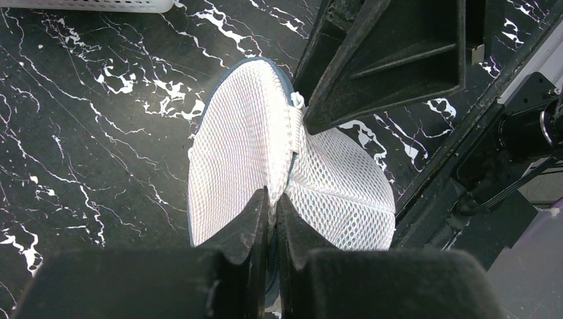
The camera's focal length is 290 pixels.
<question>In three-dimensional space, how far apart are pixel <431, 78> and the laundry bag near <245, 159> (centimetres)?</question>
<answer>About 11.6 centimeters</answer>
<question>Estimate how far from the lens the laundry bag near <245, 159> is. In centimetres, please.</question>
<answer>About 18.8 centimeters</answer>
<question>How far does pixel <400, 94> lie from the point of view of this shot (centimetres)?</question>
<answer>About 15.3 centimeters</answer>
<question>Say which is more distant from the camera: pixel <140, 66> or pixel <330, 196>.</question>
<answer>Pixel <140, 66></answer>
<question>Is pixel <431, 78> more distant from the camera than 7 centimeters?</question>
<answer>Yep</answer>
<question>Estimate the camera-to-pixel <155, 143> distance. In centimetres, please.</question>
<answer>About 31.1 centimeters</answer>
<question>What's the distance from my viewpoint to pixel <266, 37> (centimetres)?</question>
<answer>About 34.7 centimeters</answer>
